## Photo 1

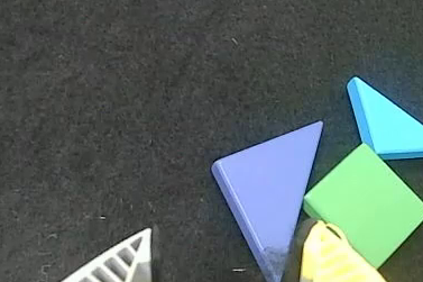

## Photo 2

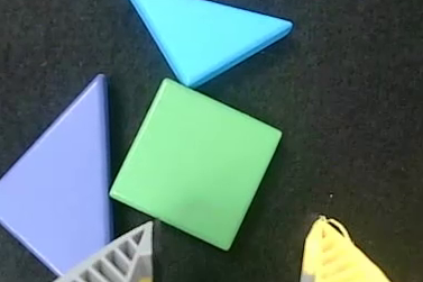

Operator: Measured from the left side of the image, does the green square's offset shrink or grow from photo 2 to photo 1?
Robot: grow
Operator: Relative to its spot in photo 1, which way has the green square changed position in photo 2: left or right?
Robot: left
